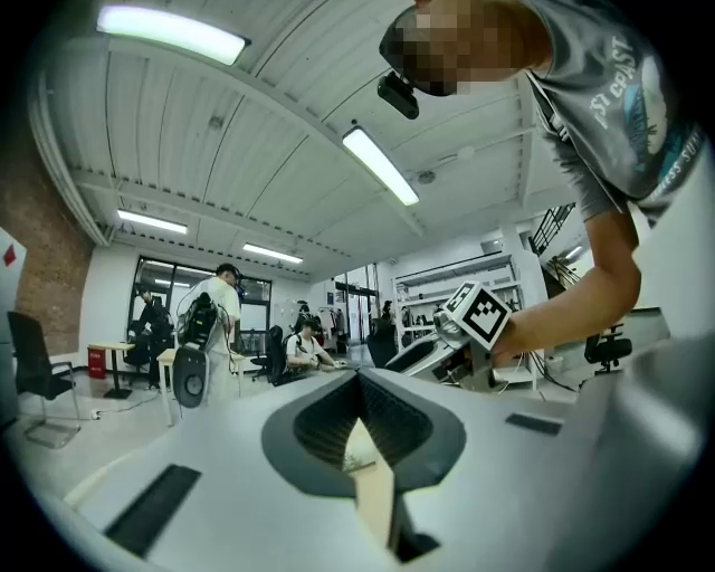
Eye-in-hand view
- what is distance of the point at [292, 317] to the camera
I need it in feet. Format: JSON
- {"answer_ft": 14.0}
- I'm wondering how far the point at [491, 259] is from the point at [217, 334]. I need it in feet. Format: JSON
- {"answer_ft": 10.9}
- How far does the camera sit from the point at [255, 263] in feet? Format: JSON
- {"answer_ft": 13.9}
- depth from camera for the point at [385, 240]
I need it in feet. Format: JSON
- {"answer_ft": 12.2}
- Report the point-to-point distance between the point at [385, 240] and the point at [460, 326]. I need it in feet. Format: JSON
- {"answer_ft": 12.2}
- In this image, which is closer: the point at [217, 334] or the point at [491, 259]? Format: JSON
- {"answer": "point at [217, 334]"}
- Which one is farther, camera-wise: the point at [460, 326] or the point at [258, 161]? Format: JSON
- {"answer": "point at [258, 161]"}
